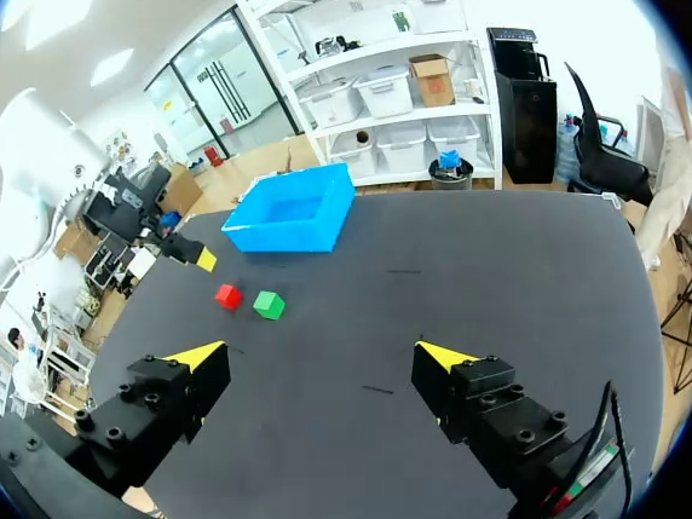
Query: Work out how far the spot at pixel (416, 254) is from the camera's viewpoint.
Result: approx. 35.4 centimeters
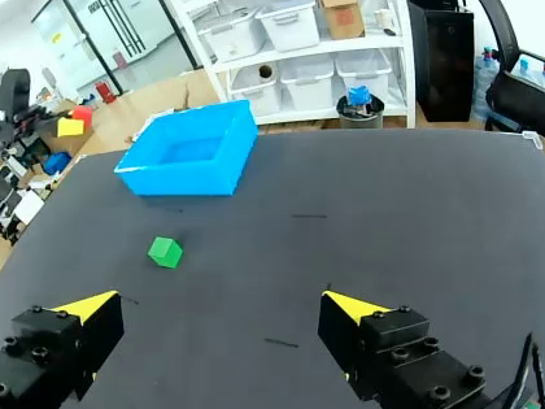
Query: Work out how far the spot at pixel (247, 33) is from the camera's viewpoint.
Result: approx. 121.2 centimeters
